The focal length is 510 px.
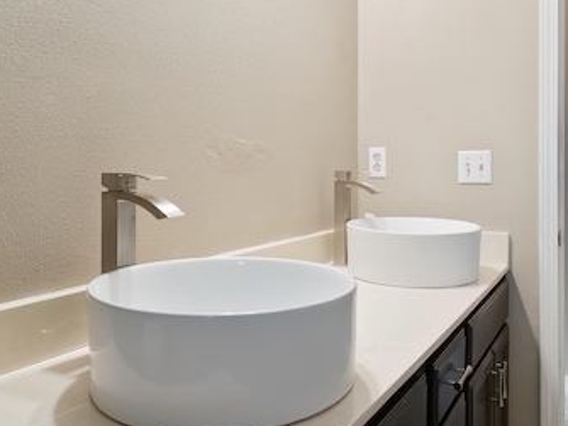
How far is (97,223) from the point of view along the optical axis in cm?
96

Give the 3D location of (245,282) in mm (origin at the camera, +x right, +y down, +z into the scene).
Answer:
(-68, 125, 970)

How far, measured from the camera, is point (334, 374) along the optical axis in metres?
0.66

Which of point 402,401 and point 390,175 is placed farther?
point 390,175

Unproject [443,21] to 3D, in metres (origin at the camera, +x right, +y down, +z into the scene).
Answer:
(0.54, -0.65, 1.65)

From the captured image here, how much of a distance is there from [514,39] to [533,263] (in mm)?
713

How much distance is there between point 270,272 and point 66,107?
46cm

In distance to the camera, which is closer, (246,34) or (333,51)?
(246,34)

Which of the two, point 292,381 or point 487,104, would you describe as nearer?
point 292,381

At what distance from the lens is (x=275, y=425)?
62 cm

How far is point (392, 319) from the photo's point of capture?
1.04 metres

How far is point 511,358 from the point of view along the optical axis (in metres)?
1.63

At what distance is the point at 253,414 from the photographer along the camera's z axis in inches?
24.3

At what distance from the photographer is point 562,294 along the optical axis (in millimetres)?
1580

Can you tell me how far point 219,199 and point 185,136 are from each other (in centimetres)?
17

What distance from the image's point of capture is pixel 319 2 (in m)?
1.58

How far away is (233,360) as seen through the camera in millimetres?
593

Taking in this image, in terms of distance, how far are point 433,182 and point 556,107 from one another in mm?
455

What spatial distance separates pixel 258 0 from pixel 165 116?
1.51 ft

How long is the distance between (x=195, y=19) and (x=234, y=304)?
64 centimetres

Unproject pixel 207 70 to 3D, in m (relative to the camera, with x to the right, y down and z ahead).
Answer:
(-0.17, -0.33, 1.18)

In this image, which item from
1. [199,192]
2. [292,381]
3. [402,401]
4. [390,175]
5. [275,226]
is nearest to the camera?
[292,381]

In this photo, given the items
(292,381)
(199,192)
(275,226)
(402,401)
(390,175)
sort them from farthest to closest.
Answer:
(390,175), (275,226), (199,192), (402,401), (292,381)
